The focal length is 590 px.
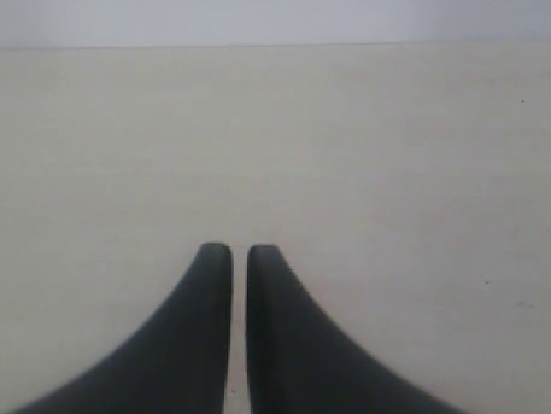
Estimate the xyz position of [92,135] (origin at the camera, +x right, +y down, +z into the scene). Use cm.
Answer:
(-15.9, -6.1, 50.4)

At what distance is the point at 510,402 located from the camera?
30.6 centimetres

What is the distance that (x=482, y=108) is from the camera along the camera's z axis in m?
0.534

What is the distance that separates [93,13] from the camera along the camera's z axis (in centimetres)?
60.6

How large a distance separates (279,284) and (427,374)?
241mm

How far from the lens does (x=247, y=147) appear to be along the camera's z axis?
0.487 m

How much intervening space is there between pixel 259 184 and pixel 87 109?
0.669 feet

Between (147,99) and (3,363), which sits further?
(147,99)

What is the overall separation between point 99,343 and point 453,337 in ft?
0.635

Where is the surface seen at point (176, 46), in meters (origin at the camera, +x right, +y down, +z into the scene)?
(-0.109, -0.176, 0.637)

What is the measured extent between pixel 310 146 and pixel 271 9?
20.3cm

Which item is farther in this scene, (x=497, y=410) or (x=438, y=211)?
(x=438, y=211)

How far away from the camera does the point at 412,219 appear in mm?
414

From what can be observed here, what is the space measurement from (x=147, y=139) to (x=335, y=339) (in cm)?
43.8

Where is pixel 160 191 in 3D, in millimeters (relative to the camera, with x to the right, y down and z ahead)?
(-86, -12, 441)

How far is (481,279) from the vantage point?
36.9cm

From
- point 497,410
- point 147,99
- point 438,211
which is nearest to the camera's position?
point 497,410

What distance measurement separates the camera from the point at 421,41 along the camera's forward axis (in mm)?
642

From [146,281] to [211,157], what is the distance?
0.459 ft

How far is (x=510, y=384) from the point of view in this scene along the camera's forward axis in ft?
1.031

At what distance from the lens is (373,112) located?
52.9 cm

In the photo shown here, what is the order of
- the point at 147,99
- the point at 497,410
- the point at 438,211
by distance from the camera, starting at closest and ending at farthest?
the point at 497,410, the point at 438,211, the point at 147,99

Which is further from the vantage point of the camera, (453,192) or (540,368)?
(453,192)
